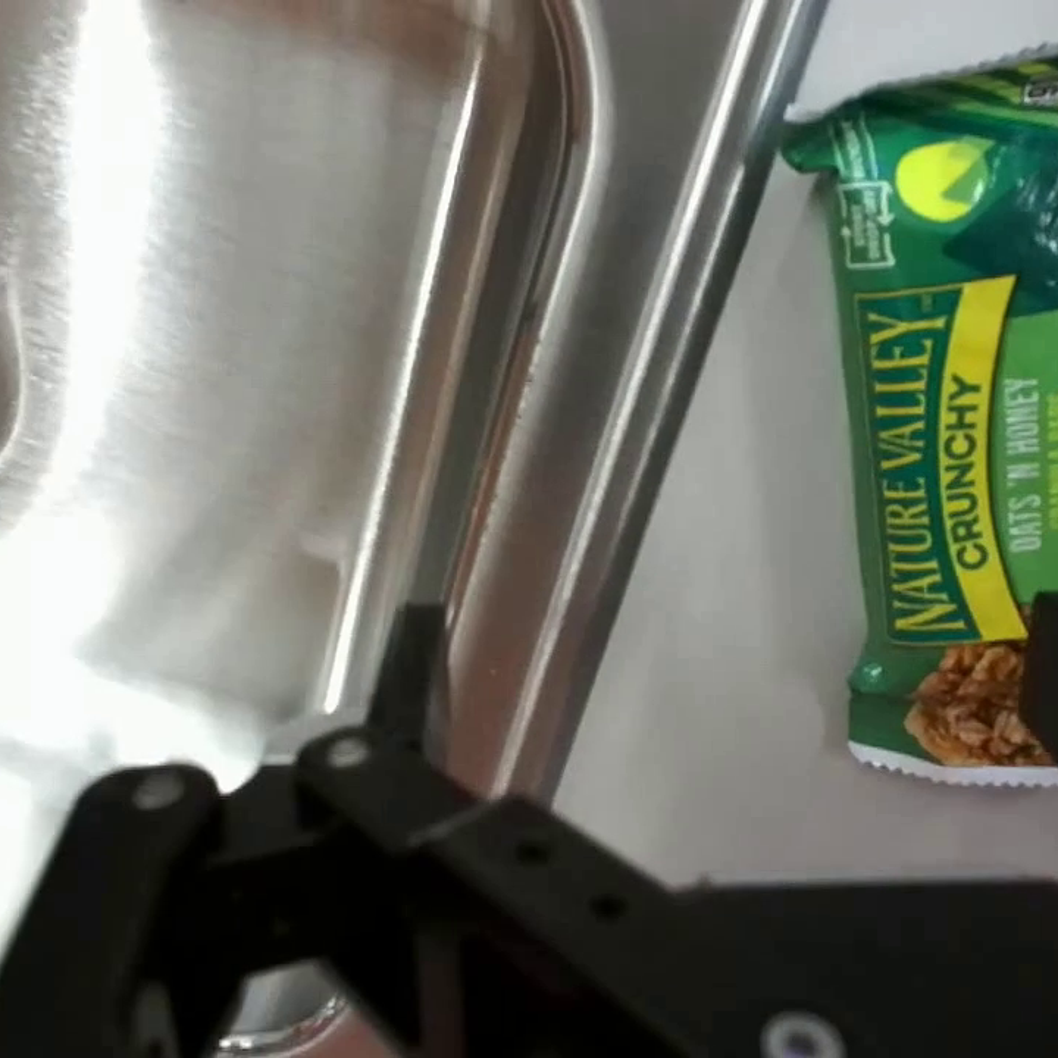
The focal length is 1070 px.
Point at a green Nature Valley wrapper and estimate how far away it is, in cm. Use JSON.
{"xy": [952, 152], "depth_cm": 17.4}
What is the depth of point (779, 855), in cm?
25.1
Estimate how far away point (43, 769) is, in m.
0.400
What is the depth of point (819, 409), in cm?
21.0
